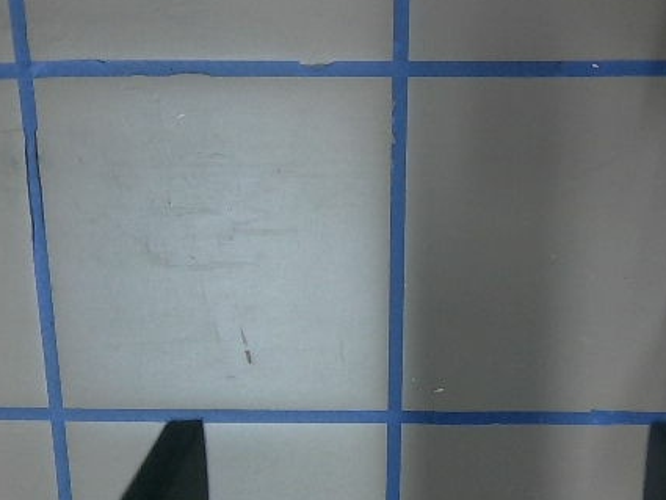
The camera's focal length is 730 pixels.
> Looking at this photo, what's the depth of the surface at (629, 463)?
0.511 m
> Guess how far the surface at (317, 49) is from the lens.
0.466 m
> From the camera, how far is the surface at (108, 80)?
0.479 m
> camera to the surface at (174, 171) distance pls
0.488 m
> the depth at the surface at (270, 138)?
0.480 m
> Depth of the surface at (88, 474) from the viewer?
0.538 m
